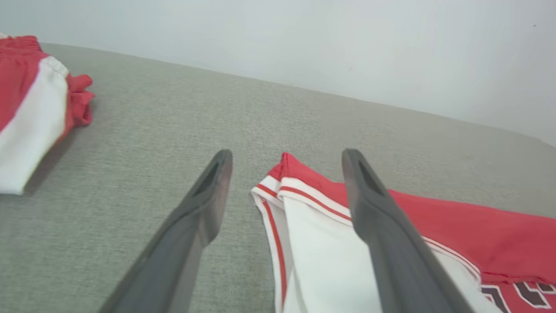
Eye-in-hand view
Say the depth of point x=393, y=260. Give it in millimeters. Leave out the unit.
68
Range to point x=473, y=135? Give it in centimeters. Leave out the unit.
45.3
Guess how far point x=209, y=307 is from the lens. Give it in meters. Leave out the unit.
0.165
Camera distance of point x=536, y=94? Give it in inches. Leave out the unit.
26.7
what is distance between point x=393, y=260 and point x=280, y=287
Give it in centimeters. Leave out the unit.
12.9
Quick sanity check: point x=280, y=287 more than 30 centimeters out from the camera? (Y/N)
N.
